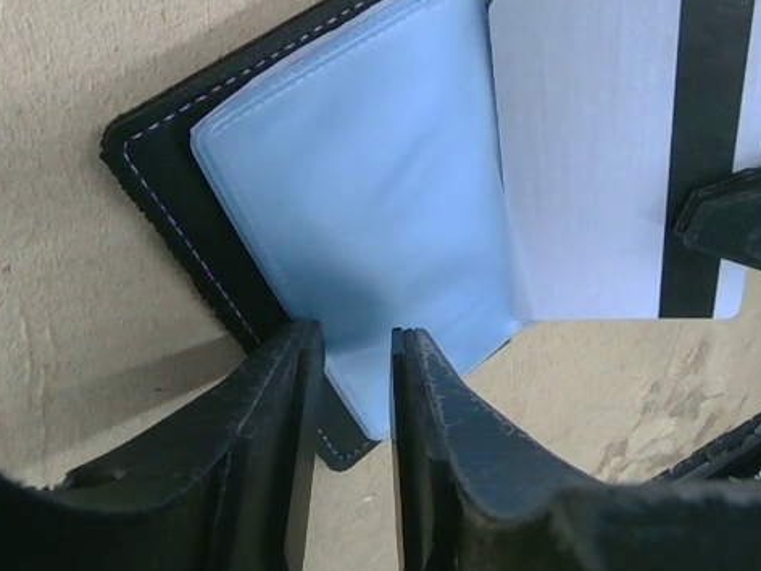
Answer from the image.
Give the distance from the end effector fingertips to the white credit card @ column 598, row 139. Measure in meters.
Around 0.07m to the white credit card @ column 598, row 139.
